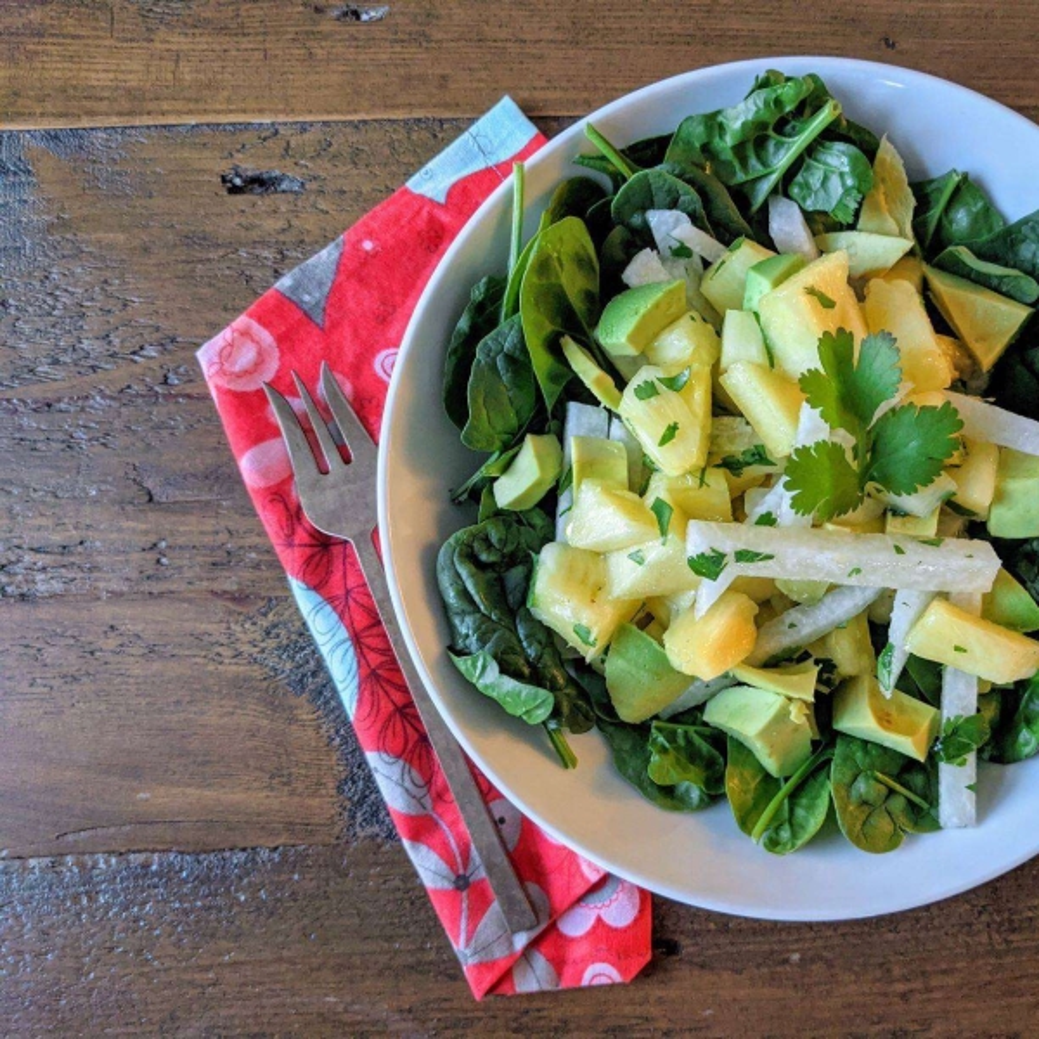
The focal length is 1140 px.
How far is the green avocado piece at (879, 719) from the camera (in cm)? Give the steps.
Edge pixels: (834, 696), (936, 733)
Physical size ≈ 2.8 cm
Size in the image = √((936 - 834)² + (733 - 696)²) = 109 px
Distance from the camera = focal length · physical size / size in the image = 1140 · 2.8 / 109 = 29.3 cm
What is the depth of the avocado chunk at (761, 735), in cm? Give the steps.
Edge pixels: (723, 690), (807, 759)
Physical size ≈ 2.8 cm
Size in the image = √((807 - 723)² + (759 - 690)²) = 109 px
Distance from the camera = focal length · physical size / size in the image = 1140 · 2.8 / 109 = 29.3 cm
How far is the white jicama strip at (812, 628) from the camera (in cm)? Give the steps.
Edge pixels: (752, 650), (882, 590)
Physical size ≈ 3.7 cm
Size in the image = √((882 - 752)² + (650 - 590)²) = 143 px
Distance from the camera = focal length · physical size / size in the image = 1140 · 3.7 / 143 = 29.5 cm
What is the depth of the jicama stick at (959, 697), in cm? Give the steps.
Edge pixels: (962, 593), (956, 829)
Physical size ≈ 6.2 cm
Size in the image = √((962 - 956)² + (829 - 593)²) = 236 px
Distance from the camera = focal length · physical size / size in the image = 1140 · 6.2 / 236 = 29.9 cm
